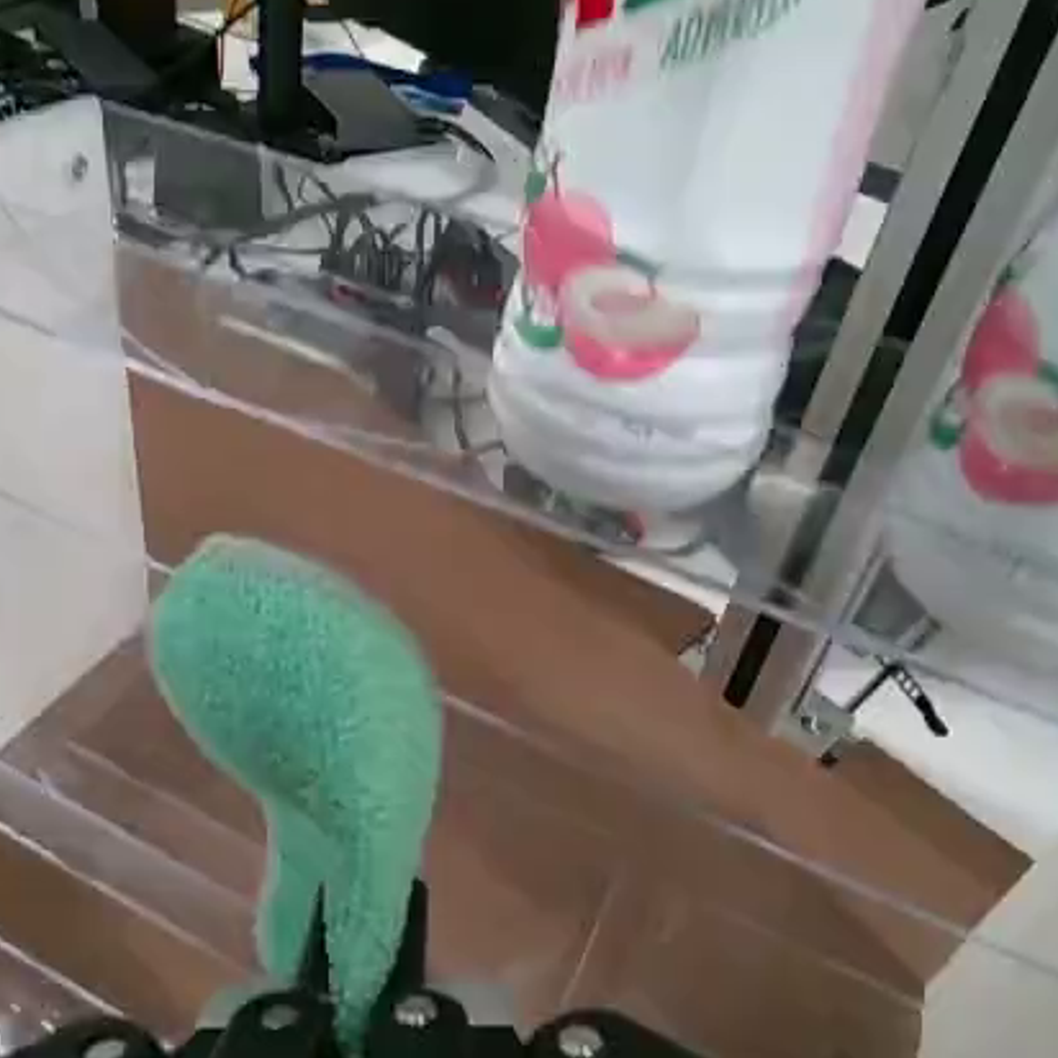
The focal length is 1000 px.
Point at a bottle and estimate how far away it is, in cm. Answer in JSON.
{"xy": [720, 83], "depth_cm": 16.2}
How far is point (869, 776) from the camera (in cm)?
40.8
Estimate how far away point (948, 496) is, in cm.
19.2
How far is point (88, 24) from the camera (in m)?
0.917
